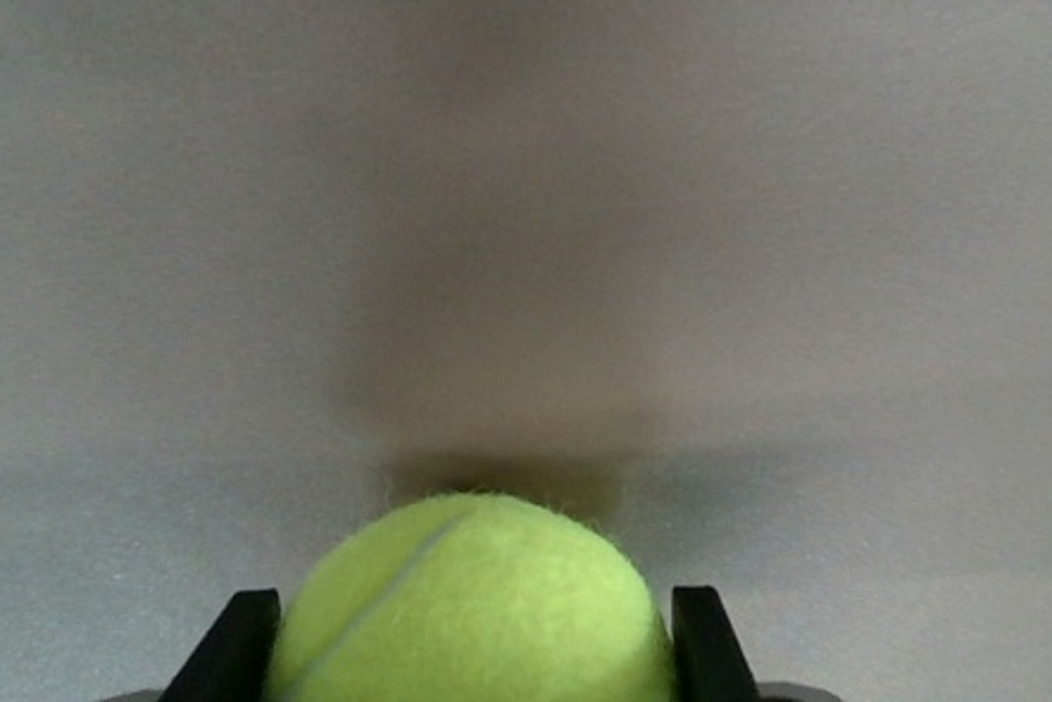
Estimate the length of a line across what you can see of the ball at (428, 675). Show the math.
Actual size: about 5.8 cm
Endpoints: (267, 675), (674, 675)
Apparent size = 674 - 267 = 407 px
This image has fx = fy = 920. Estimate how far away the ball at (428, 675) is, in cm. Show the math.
Distance from the camera = focal length * actual size / apparent size = 920 * 5.8 / 407 = 13.1 cm
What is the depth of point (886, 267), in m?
0.143
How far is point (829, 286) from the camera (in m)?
0.145
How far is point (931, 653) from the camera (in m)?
0.186
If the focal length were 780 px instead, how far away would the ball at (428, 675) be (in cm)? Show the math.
Distance from the camera = focal length * actual size / apparent size = 780 * 5.8 / 407 = 11.1 cm
